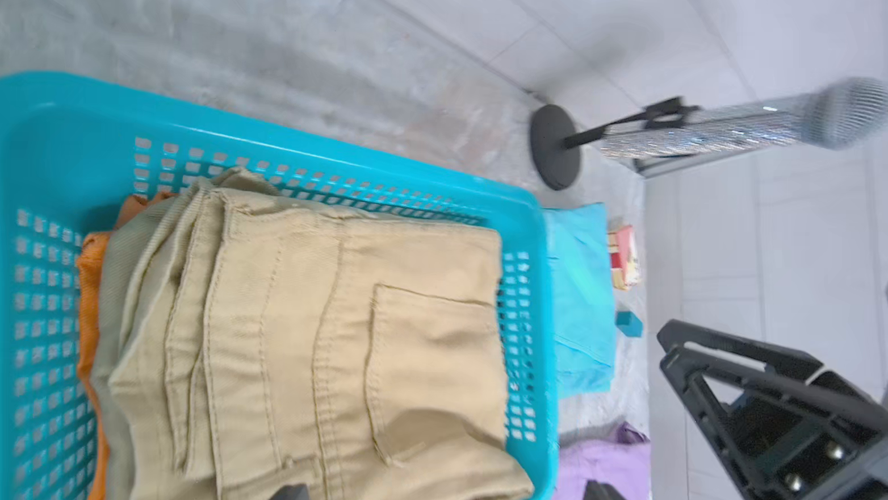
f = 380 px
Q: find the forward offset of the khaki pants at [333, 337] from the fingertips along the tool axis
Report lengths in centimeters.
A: around 14.3cm
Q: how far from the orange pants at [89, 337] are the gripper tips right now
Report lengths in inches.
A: around 8.5in
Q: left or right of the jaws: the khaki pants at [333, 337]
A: left
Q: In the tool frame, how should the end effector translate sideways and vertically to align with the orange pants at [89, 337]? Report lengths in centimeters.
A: left: 18.9cm; down: 3.0cm
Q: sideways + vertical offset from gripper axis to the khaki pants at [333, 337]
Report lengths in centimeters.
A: left: 8.2cm; down: 6.3cm
